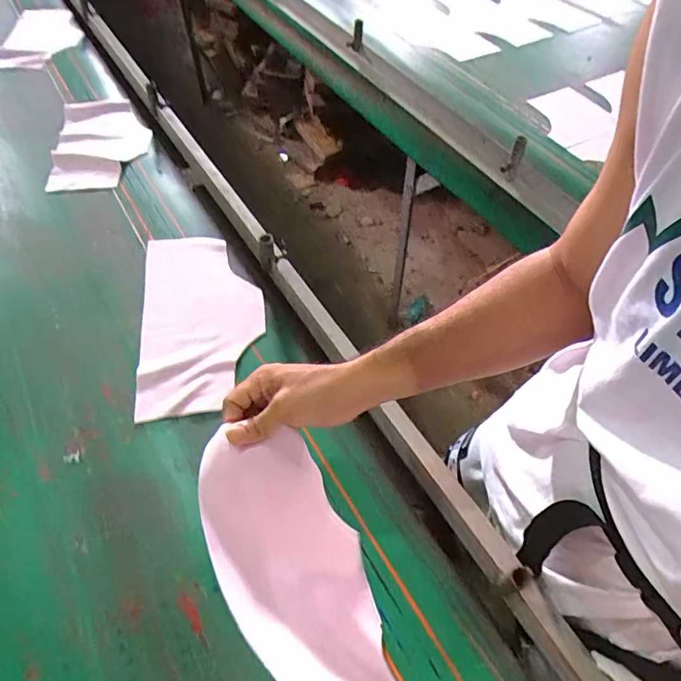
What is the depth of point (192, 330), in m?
0.69
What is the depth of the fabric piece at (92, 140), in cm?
94.3
